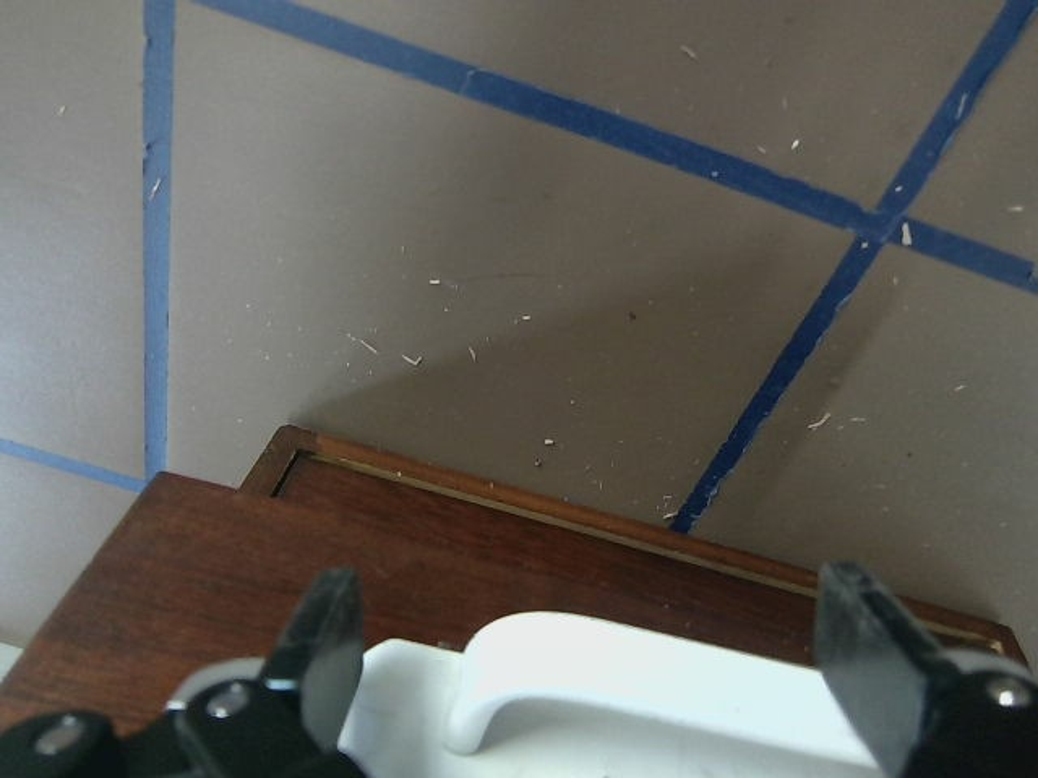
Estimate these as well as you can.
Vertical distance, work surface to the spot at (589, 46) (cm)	0.0
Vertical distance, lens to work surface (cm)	24.4
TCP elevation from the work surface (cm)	13.8
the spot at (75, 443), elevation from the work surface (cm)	0.0
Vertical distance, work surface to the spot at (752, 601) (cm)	2.7
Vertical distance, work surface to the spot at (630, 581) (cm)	3.5
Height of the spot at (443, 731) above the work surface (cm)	15.6
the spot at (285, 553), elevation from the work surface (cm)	7.8
